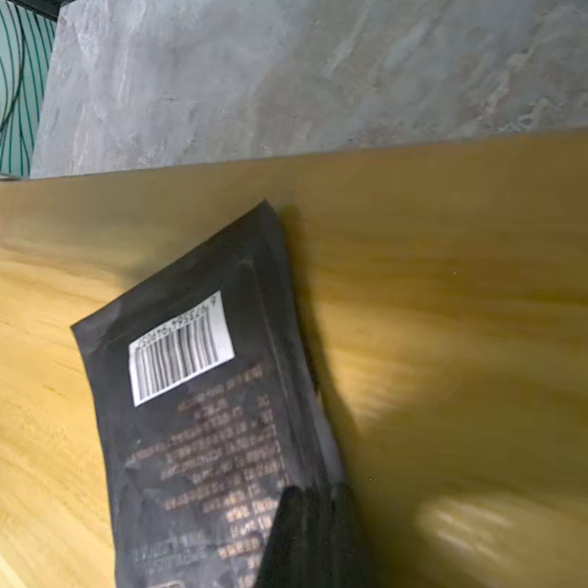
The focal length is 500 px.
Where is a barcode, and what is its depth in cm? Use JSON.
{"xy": [186, 346], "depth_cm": 12.4}
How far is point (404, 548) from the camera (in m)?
0.088
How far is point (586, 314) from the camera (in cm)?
7.5
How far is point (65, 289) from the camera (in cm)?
18.6
